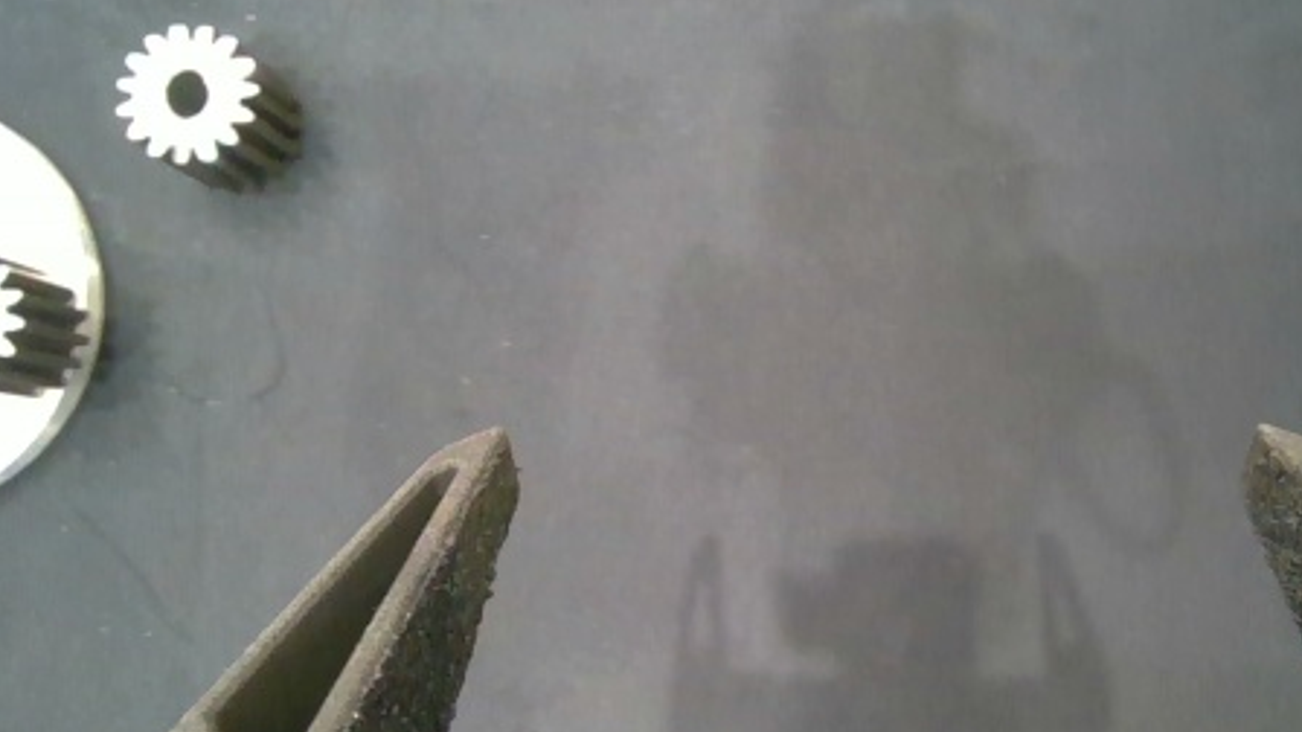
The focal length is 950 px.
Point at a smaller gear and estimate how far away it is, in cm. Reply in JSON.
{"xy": [196, 100], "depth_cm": 28.6}
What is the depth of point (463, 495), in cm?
10.9
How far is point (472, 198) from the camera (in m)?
0.300
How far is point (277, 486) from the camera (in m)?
0.300
